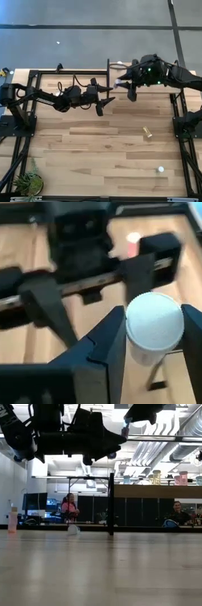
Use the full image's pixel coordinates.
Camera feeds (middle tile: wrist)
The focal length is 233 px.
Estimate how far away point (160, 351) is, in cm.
8.9
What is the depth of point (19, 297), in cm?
18.2
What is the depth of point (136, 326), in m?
0.09
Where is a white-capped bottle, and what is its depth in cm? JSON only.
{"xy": [152, 322], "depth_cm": 9.4}
